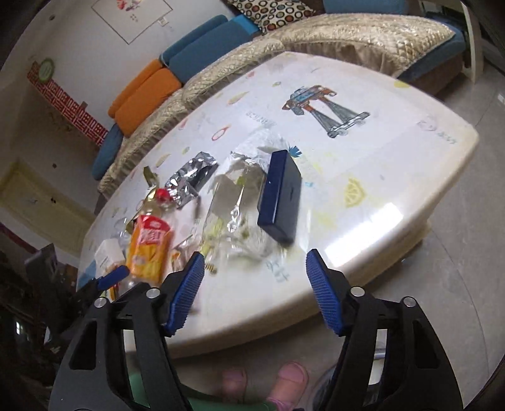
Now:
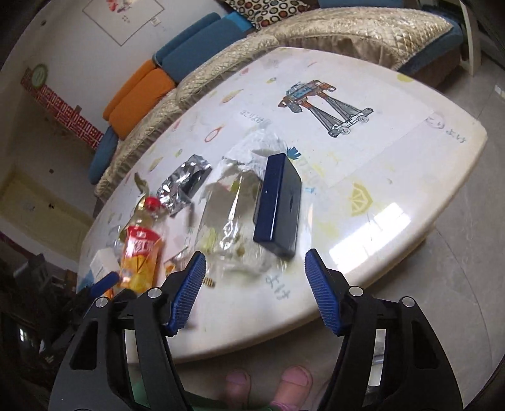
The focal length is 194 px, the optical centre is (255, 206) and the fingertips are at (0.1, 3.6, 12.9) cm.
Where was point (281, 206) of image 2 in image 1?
[282, 197]
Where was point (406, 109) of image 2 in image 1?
[401, 113]
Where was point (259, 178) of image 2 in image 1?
[264, 171]
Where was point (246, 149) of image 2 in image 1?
[252, 146]
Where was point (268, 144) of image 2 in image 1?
[272, 143]
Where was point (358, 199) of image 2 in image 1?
[352, 192]
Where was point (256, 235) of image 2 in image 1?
[259, 220]
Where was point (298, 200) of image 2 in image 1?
[298, 193]
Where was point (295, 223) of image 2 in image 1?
[295, 213]
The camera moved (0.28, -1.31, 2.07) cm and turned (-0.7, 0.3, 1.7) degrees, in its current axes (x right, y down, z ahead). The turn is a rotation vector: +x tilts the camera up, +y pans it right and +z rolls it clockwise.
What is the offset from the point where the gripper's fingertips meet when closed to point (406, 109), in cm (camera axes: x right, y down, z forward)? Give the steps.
Same point in image 1: (401, 113)
Lens distortion: too large to triangulate
Depth by eye ≈ 17.9 cm
Right of the camera ≈ 20.5 cm
Down from the camera ≈ -13.1 cm
From the fingertips = (right, down, depth) - fingertips = (20.5, -13.1, 17.9) - (0.1, 3.6, 12.9) = (20.4, -16.7, 5.0) cm
Between the fingers? no
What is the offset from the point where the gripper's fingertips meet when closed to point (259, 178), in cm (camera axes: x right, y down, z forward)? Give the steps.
Same point in image 1: (264, 171)
Lens distortion: small
With the camera's turn undone = (264, 171) rotated by (0.7, -0.3, -1.7) degrees = (262, 168)
Parallax in y = 168 - 178 = -10 px
Pixels from centre = 168 - 206 = -38 px
Depth = (focal length * move down - pixels from centre * move ahead) / parallax = (194 * (-1.31) - (-38) * 2.07) / (-10) = (-254.14 - (-78.66)) / (-10) = -175.48 / (-10) = 17.5 cm
Right of the camera = (x - centre x) * depth / focal length = (259 - 255) * 17.5 / 194 = 0.4 cm
Down from the camera = (y - centre y) * depth / focal length = (178 - 206) * 17.5 / 194 = -2.5 cm
From the fingertips = (right, down, depth) - fingertips = (0.4, -2.5, 17.5) - (0.1, 3.6, 12.9) = (0.3, -6.1, 4.6) cm
Between the fingers? no
